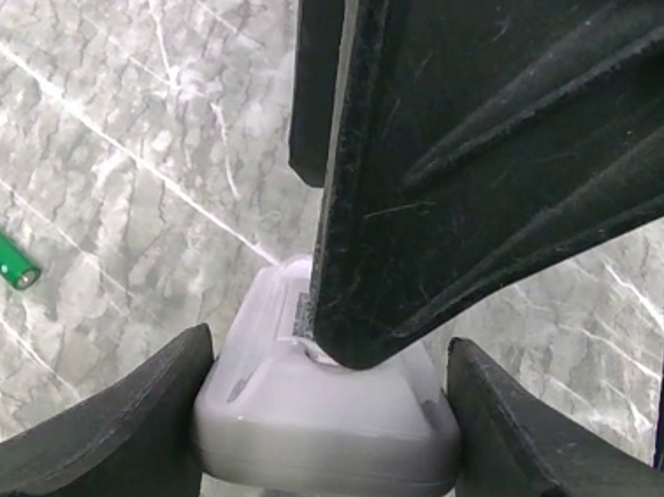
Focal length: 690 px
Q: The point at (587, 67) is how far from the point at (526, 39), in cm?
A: 1
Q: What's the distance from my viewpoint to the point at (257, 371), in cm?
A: 12
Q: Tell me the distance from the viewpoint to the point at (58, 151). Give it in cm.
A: 27
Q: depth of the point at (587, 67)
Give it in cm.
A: 9
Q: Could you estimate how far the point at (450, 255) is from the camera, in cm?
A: 11
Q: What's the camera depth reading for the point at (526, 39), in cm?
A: 9
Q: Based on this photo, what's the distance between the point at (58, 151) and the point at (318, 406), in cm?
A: 19
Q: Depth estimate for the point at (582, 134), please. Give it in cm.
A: 10
